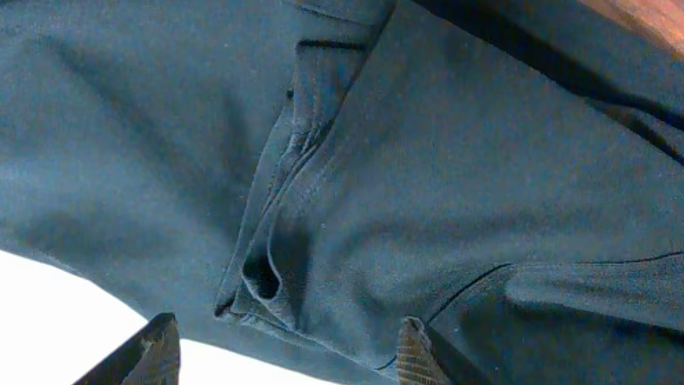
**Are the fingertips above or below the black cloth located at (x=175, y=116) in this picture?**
below

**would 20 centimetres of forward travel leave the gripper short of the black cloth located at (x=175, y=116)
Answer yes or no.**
no

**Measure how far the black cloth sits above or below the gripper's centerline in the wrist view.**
2.1 centimetres up

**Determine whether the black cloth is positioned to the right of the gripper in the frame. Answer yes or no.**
no

